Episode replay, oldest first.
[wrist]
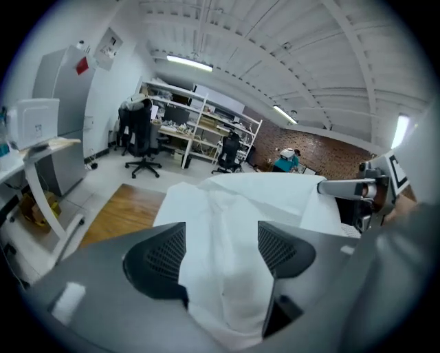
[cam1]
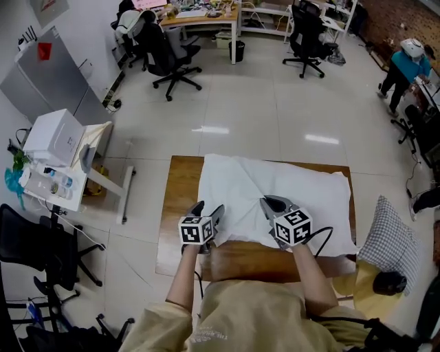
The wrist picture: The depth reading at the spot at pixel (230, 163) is 1.95 meters.
